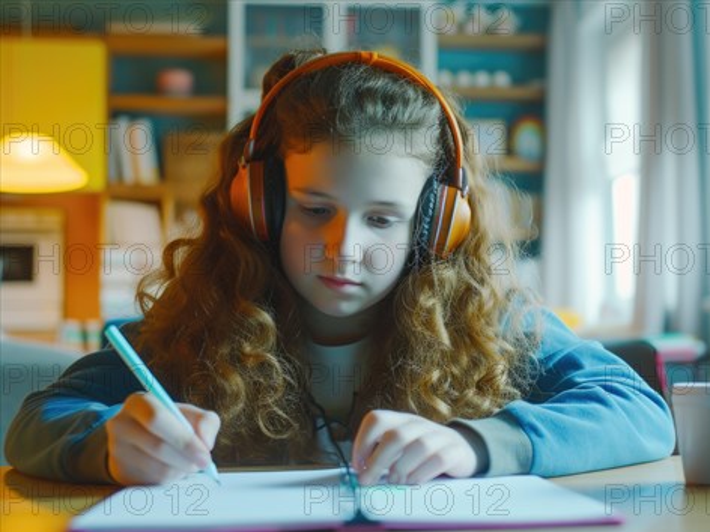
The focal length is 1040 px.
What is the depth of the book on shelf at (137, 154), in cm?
487.1
